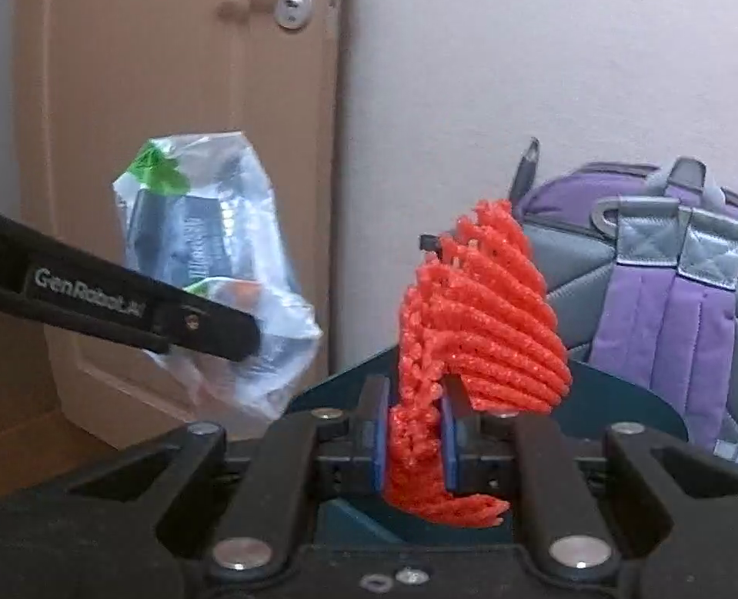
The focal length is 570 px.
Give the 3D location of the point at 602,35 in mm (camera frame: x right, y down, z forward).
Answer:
(250, -283, 533)

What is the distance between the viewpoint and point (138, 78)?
81.1cm

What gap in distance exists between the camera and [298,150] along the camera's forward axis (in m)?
0.727

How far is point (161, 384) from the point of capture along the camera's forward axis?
1.065 metres

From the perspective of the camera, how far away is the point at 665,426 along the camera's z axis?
0.352 meters

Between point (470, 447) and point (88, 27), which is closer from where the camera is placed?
point (470, 447)

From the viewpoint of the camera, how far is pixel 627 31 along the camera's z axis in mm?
514

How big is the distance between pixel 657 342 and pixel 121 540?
430mm

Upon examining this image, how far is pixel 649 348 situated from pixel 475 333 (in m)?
0.334

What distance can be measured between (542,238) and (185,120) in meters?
0.575

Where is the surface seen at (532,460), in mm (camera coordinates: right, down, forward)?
(24, 25, 81)

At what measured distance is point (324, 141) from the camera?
2.367ft

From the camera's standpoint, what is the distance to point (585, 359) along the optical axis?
470 mm

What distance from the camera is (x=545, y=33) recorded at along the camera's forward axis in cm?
57.3

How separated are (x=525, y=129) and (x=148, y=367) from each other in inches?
32.49

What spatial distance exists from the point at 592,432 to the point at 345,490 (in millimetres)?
364

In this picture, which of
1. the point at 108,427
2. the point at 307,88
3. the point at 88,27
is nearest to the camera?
the point at 307,88

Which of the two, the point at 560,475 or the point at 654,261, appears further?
the point at 654,261

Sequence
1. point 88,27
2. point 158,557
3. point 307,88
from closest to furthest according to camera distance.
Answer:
point 158,557
point 307,88
point 88,27

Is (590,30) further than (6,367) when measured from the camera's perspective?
No

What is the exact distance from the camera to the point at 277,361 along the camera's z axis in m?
0.203

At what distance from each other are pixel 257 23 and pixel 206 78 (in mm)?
119

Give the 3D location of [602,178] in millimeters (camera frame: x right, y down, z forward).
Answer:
(187, -96, 425)
